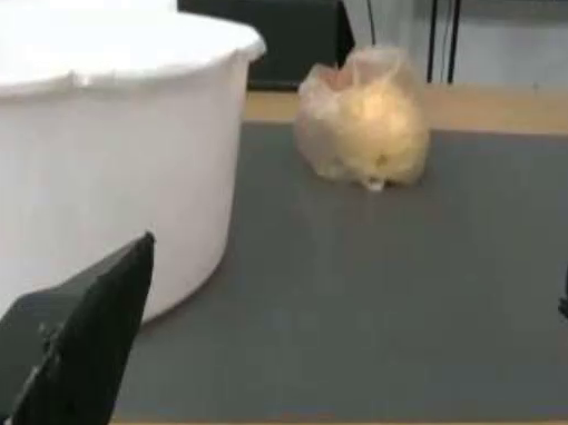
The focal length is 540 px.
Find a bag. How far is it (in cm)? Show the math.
Position in the image: (360, 120)
Edge pixels: (295, 132), (420, 109)
Size in pixels = √((420 - 295)² + (132 - 109)²) = 127 px
True size ≈ 9.4 cm
Depth = focal length · true size / size in pixels = 540 · 9.4 / 127 = 40.0 cm
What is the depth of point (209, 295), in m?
0.27
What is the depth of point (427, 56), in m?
3.06
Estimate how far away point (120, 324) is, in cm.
11.4
